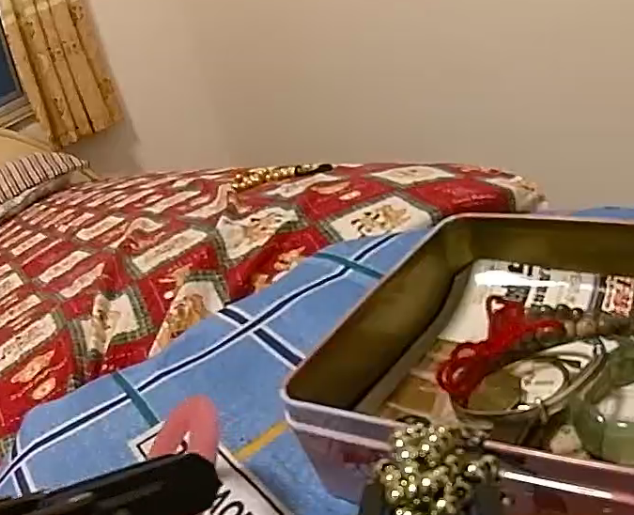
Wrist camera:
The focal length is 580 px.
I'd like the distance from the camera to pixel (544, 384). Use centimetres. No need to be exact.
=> 21 centimetres
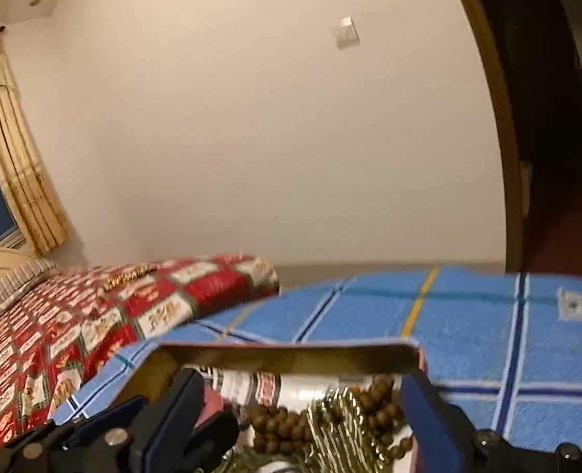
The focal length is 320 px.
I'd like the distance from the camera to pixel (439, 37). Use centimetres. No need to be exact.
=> 82 centimetres
